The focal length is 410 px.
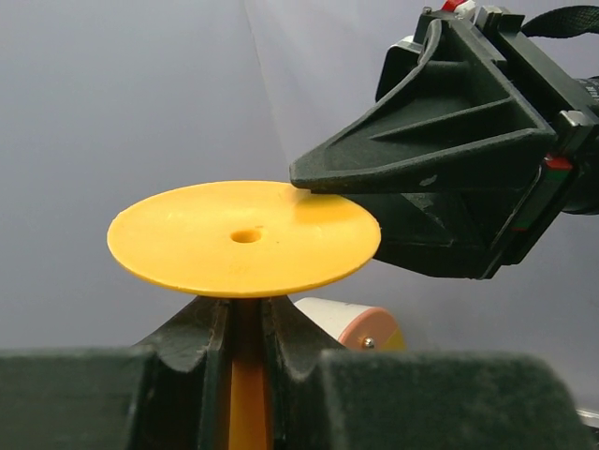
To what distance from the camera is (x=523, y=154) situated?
5.33 inches

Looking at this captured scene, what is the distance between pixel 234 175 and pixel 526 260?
548 mm

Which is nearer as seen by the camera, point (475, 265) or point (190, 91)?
point (475, 265)

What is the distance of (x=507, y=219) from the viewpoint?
0.523ft

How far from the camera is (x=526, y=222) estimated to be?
0.160 metres

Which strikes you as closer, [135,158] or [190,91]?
[135,158]

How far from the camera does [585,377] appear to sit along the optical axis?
2.460 feet

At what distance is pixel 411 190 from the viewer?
0.464 feet

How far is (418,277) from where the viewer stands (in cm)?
86.6

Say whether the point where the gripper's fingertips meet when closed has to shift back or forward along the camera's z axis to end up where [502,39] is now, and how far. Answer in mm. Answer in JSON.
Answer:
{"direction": "forward", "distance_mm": 33}

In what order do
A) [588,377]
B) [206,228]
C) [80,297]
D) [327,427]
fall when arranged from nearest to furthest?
[327,427], [206,228], [80,297], [588,377]

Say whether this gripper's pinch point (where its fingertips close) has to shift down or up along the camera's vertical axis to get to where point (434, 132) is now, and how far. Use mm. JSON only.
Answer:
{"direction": "up", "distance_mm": 52}

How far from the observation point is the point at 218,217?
4.53 inches

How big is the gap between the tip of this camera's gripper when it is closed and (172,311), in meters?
0.619

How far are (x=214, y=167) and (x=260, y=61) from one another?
0.259 meters

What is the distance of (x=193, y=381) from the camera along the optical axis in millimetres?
41

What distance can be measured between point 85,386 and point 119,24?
29.34 inches

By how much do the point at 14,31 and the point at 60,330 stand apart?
16.97 inches

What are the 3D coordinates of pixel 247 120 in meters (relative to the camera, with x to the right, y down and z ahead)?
(-0.110, -0.218, 0.842)

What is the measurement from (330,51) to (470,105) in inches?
25.37

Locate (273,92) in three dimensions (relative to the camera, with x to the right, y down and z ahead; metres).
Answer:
(-0.057, -0.283, 0.867)

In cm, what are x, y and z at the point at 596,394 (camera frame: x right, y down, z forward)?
(50.9, 29.2, 75.0)

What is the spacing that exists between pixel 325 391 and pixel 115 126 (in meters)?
0.688

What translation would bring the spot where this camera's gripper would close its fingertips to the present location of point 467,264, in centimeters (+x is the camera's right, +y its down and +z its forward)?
(8.8, -0.3, 2.6)

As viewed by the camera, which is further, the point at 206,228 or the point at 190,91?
the point at 190,91

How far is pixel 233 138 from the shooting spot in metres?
0.816

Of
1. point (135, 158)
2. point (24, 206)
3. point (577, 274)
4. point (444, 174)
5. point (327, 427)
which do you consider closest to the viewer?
point (327, 427)
